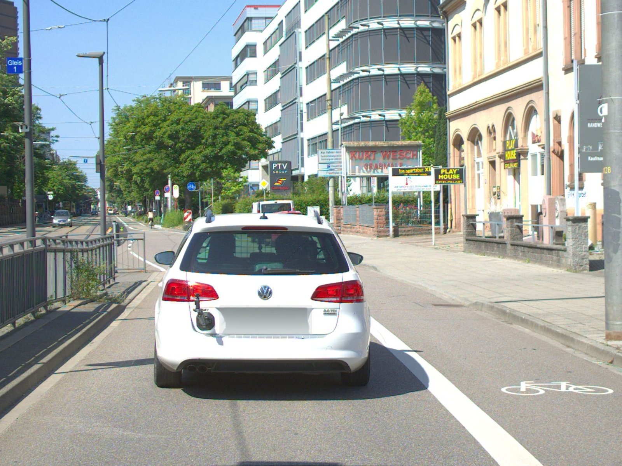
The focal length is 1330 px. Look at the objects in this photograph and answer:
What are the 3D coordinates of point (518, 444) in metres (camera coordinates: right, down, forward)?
(1.30, 1.32, 8.37)

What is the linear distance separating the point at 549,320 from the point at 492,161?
3474 centimetres

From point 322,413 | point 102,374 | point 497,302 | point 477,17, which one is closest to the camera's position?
point 322,413

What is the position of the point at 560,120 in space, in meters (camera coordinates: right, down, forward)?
(7.39, -3.30, 39.56)

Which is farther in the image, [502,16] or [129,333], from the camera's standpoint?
[502,16]

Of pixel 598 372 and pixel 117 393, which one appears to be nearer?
pixel 117 393

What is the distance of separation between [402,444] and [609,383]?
3.50 meters

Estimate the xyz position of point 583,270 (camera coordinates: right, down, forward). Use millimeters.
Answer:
(5152, 710, 25282)

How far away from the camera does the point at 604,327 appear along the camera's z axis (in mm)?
14928

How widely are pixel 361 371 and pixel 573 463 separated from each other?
7.35 feet

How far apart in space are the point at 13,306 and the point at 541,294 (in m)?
9.12

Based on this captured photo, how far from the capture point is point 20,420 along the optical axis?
9232 millimetres

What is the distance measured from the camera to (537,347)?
14.1 metres

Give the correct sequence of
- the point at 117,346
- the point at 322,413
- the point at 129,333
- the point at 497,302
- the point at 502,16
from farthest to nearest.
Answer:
the point at 502,16
the point at 497,302
the point at 129,333
the point at 117,346
the point at 322,413

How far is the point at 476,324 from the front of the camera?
54.3 feet

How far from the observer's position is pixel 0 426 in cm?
893

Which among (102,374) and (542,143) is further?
(542,143)

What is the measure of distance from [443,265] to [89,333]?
17.5 meters

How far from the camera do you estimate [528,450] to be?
8.12 m

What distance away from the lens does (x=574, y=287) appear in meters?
21.7

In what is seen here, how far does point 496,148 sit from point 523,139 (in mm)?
4123

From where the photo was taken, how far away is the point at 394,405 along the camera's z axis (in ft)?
32.6

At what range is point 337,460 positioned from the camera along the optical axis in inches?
309
